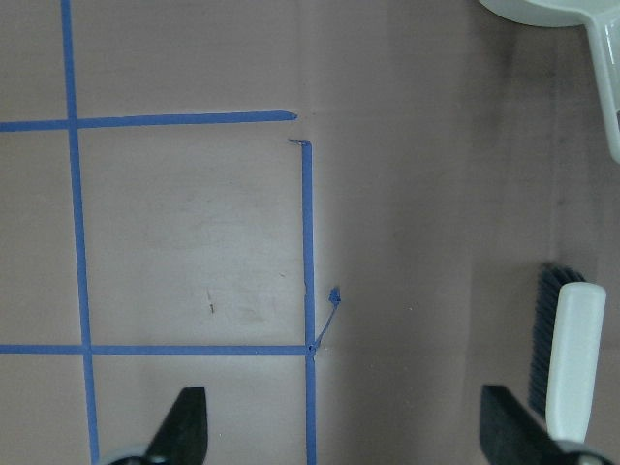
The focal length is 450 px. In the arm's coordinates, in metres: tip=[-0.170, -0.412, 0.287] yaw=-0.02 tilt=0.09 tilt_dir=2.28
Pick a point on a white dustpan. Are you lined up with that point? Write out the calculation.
White dustpan: at (599, 15)
Going straight down, the gripper lands at: (345, 277)
Gap right in the picture ≈ 0.206 m
Gap up in the picture ≈ 0.220 m
Picture right, in the arm's axes = (cos(yaw), sin(yaw)) = (cos(-0.02), sin(-0.02)) = (1.000, -0.020)
Picture up, in the arm's axes = (-sin(yaw), cos(yaw)) = (0.020, 1.000)
Move = gap right × picture right + gap up × picture up = 0.206 × (1.000, -0.020) + 0.220 × (0.020, 1.000) = (0.210, 0.216) m
New position = tip + move = (-0.170, -0.412) + (0.210, 0.216) = (0.040, -0.196) m
Distance to move = √(0.210² + 0.216²) = 0.301 m
Lined up (within 0.02 m)? 0.301 ≥ 0.02, so no
